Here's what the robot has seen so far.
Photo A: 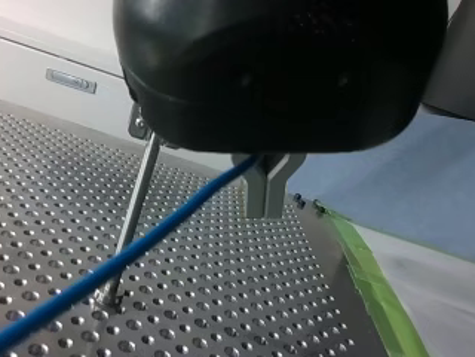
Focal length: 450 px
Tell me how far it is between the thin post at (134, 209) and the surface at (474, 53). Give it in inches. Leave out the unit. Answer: 46
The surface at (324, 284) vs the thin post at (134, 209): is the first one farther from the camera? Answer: yes
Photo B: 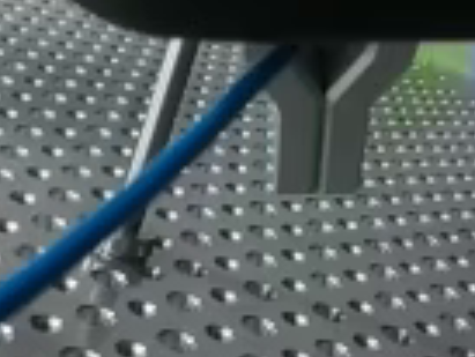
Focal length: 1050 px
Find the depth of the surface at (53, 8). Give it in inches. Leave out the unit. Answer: 19
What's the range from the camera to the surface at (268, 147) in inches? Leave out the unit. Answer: 16
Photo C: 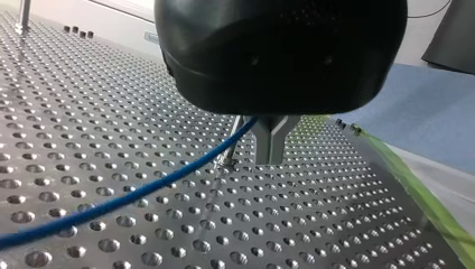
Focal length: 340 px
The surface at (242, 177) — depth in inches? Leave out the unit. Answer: 11
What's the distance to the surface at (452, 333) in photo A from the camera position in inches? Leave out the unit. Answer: 16
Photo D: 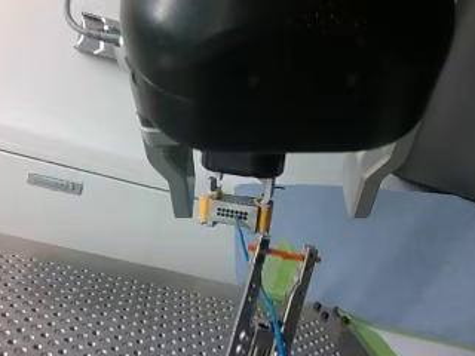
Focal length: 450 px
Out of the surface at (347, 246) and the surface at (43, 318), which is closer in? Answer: surface at (43, 318)
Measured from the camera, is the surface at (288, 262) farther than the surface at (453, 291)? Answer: no
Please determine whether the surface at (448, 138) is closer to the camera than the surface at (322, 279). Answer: no
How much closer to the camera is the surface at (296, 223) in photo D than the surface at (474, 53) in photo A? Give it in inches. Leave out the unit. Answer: 6
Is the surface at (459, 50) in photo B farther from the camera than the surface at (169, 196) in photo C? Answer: yes
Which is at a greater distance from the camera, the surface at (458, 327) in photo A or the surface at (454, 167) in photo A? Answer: surface at (454, 167) in photo A
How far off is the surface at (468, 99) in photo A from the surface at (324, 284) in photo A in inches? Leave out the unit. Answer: 37
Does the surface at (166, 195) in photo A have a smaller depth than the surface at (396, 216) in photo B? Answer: no
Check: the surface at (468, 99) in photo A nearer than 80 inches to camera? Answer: yes
